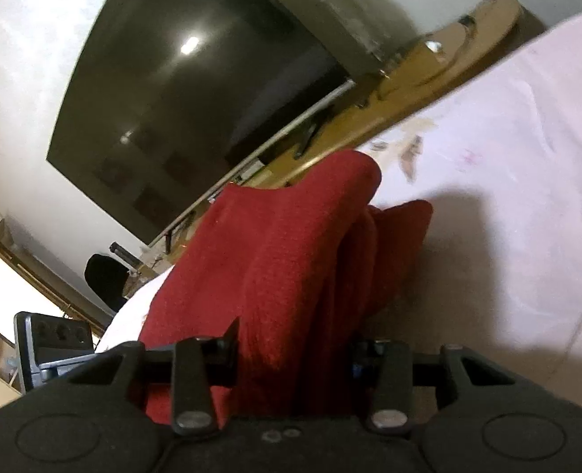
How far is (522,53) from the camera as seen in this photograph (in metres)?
0.258

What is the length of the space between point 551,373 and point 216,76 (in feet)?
3.046

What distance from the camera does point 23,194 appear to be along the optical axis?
1.900m

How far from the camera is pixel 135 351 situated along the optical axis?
0.083m

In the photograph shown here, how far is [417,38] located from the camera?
0.817 m

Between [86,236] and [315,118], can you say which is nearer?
[315,118]

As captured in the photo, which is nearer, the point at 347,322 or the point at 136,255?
the point at 347,322

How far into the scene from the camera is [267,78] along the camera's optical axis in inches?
31.42

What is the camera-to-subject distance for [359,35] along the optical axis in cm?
75.8

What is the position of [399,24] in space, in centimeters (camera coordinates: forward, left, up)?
(80.7, -32.2, 63.7)

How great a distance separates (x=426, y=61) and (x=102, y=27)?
0.914m

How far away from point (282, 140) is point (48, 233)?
230.4cm

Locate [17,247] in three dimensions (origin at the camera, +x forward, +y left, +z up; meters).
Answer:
(2.563, 2.830, -0.086)

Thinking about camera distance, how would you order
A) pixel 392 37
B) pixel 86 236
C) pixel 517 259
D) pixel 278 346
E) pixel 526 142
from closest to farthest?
pixel 278 346, pixel 517 259, pixel 526 142, pixel 392 37, pixel 86 236

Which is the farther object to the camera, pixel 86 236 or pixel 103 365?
pixel 86 236

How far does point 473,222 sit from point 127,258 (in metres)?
1.948

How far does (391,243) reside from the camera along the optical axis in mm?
156

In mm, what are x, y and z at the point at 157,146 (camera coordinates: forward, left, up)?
(1041, 456, 309)

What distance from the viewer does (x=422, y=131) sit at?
1.042 feet

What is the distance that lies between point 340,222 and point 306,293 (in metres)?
0.031

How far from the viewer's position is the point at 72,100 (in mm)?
935

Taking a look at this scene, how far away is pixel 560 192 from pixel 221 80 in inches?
33.88

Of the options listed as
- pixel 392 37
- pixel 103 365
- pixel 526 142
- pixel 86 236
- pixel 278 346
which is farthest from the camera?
pixel 86 236
